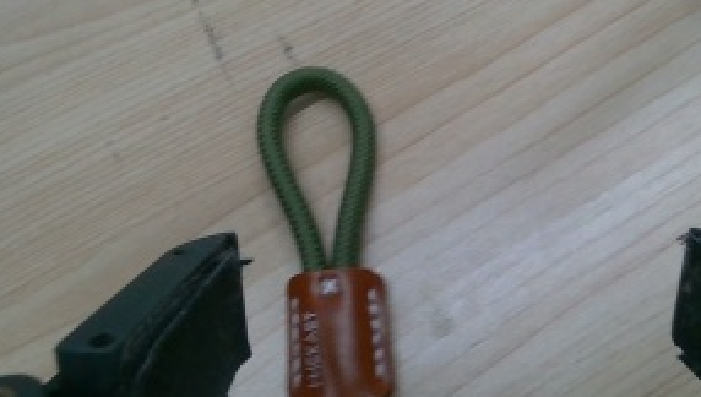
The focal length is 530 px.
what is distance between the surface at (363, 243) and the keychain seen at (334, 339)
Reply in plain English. It's about 30 mm.
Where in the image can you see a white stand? I can't find the white stand in this picture.
